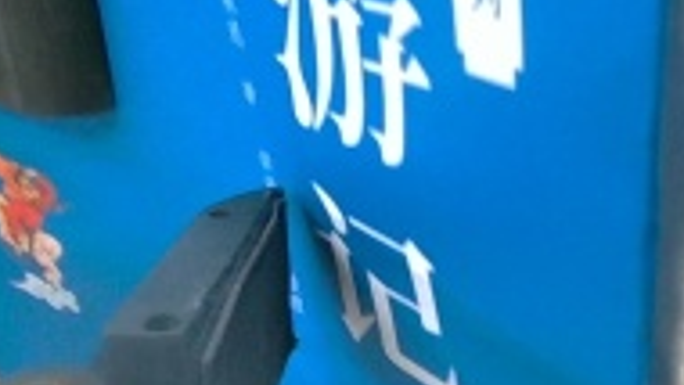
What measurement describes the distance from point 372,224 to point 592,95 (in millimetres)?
37

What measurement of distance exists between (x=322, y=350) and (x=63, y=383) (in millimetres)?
57

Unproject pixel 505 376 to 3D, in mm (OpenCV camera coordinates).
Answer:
(20, 22, 94)

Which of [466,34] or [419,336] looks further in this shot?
[419,336]

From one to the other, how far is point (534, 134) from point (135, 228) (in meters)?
0.086

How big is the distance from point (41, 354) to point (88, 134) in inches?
3.50

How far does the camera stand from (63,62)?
117 mm

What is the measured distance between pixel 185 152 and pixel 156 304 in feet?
0.165

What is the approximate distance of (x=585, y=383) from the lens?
85 mm

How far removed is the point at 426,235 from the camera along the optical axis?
0.093m

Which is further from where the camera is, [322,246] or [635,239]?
[322,246]

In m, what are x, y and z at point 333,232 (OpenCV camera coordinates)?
(-0.001, 0.005, 0.090)

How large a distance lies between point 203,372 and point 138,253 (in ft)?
0.263

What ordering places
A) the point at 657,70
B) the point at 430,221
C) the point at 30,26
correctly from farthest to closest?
the point at 30,26
the point at 430,221
the point at 657,70

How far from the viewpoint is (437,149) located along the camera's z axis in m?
0.085

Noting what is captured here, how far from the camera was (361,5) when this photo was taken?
0.274 feet

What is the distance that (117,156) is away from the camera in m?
0.133

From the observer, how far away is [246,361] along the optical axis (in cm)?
7.9

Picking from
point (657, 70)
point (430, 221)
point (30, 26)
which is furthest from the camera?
point (30, 26)

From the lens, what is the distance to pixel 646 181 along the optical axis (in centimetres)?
6.9

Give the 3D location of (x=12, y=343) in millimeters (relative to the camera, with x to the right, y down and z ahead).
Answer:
(-84, 39, 213)

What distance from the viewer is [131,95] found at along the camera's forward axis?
0.398ft

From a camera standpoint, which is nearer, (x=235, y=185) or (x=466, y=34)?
(x=466, y=34)
